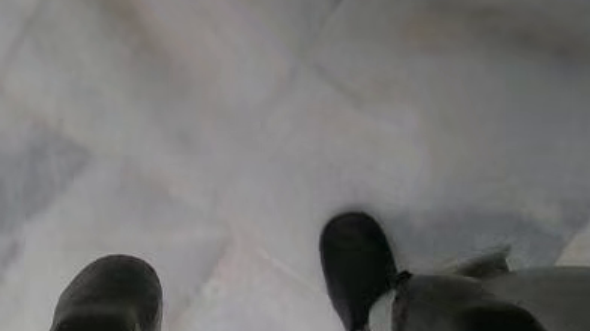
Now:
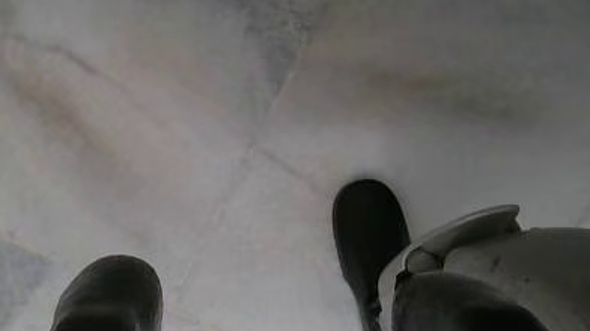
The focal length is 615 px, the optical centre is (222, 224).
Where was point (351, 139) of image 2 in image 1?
[402, 61]
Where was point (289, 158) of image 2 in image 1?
[339, 74]
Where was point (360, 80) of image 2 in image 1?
[418, 4]
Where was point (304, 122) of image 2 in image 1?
[358, 40]
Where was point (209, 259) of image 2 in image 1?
[248, 166]
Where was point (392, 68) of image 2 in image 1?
out of view
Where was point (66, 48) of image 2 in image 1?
out of view
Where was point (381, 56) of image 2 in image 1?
out of view
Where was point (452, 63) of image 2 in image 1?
out of view
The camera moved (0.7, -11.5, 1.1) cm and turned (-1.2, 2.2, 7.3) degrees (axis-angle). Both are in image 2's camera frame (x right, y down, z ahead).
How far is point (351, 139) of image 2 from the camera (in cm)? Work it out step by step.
In image 1: (402, 61)
Lens distortion: small
Without the rotation = (402, 61) rotated by (1.2, -2.2, -7.3) degrees = (355, 29)
Disparity in y = 29 - 139 = -110 px
Pixels from centre = 29 - 224 = -195 px
Depth = (focal length * move down - pixels from centre * move ahead) / disparity = (615 * (-11.5) - (-195) * 1.1) / (-110) = (-7072.5 - (-214.5)) / (-110) = -6858 / (-110) = 62.3 cm
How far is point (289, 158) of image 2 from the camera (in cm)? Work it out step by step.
In image 1: (339, 74)
Lens distortion: small
Without the rotation = (339, 74) rotated by (1.2, -2.2, -7.3) degrees = (295, 49)
Disparity in y = 49 - 158 = -109 px
Pixels from centre = 49 - 224 = -175 px
Depth = (focal length * move down - pixels from centre * move ahead) / disparity = (615 * (-11.5) - (-175) * 1.1) / (-109) = (-7072.5 - (-192.5)) / (-109) = -6880 / (-109) = 63.1 cm
